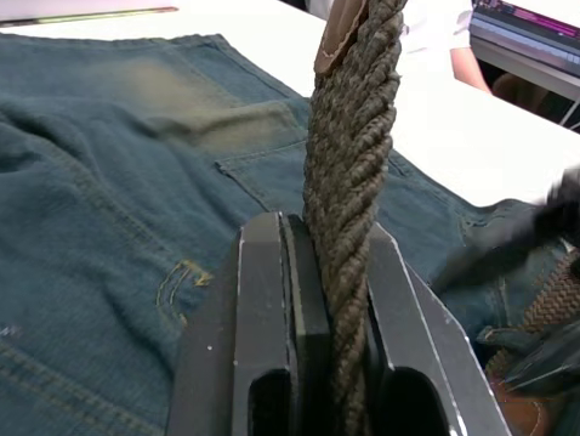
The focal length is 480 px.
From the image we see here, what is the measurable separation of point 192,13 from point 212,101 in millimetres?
264

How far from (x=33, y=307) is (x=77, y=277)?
2.5 cm

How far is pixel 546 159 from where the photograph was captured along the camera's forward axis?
0.56 metres

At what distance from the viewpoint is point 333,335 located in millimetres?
61

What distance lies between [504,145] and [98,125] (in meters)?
0.46

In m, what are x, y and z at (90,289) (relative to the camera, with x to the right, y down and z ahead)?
(-0.092, 0.033, 0.217)

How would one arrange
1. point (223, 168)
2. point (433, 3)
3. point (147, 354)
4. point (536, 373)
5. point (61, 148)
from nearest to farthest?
point (536, 373), point (147, 354), point (61, 148), point (223, 168), point (433, 3)

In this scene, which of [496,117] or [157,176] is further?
[496,117]

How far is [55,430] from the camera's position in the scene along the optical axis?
0.16 metres

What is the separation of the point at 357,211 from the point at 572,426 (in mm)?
211

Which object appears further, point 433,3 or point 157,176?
point 433,3

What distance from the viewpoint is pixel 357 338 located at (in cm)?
6.0

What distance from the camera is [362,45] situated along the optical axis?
73 millimetres

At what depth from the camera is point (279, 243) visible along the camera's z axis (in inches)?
2.93

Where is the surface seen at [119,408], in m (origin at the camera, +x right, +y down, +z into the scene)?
(-0.064, 0.072, 0.177)

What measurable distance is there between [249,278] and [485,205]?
0.40m

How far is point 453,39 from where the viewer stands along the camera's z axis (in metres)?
1.00

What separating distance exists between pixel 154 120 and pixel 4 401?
21.5 centimetres

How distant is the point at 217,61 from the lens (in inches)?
19.52

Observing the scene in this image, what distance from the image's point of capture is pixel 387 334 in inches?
2.33

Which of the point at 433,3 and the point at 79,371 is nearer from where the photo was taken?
the point at 79,371

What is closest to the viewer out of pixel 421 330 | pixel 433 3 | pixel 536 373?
pixel 421 330

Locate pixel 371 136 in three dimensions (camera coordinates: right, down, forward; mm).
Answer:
(11, -11, 66)
